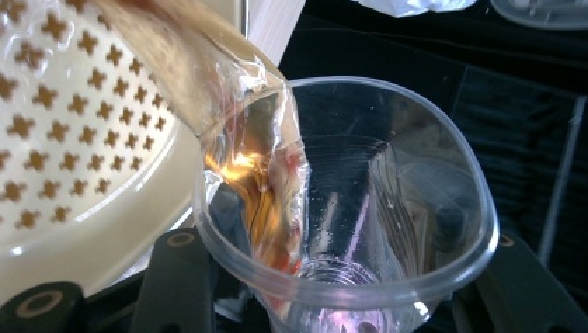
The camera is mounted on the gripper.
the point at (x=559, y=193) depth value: 144.8 centimeters
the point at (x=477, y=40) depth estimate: 144.9 centimeters
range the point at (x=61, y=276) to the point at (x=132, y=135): 6.0 centimeters
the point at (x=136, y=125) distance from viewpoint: 13.3 centimeters
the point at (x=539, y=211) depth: 147.9 centimeters
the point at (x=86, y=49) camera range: 10.0 centimeters
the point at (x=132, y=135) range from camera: 13.3 centimeters
